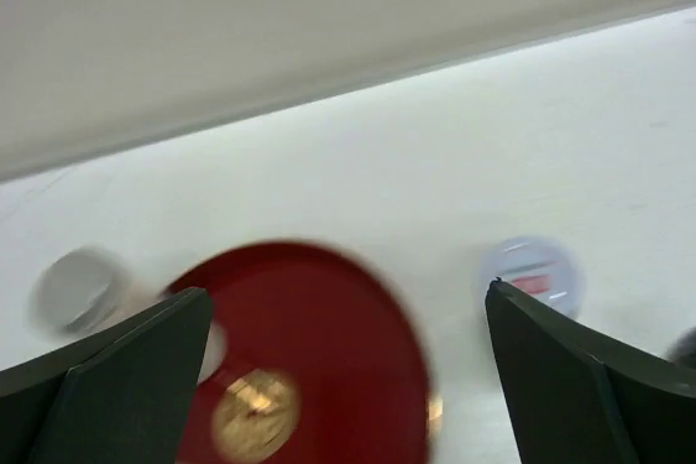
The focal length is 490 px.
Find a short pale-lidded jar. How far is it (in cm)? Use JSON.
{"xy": [533, 275], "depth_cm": 29.1}
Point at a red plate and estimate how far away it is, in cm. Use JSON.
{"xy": [338, 342], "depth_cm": 40.4}
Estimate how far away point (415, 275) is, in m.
0.419
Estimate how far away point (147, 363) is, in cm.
10.7
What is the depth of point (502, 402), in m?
0.349
